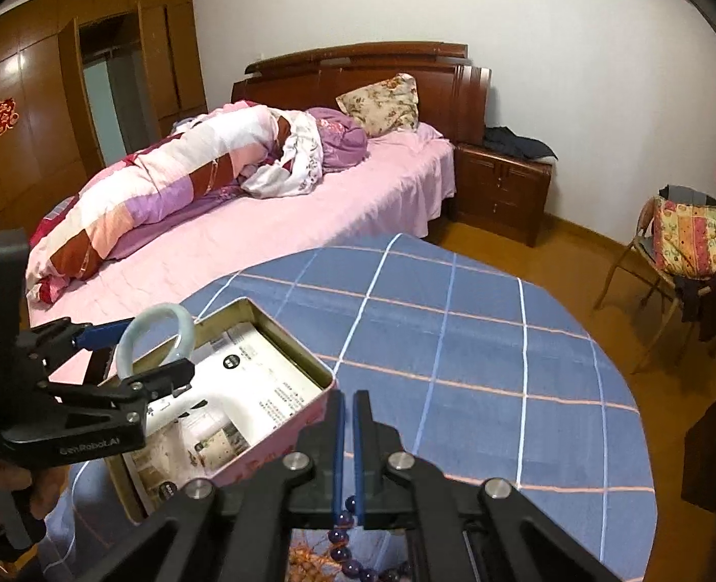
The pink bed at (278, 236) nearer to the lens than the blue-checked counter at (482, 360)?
no
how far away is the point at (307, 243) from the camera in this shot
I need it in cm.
77.4
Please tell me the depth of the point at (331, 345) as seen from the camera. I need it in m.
0.315
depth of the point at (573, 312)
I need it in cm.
118.0
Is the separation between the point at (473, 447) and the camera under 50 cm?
yes
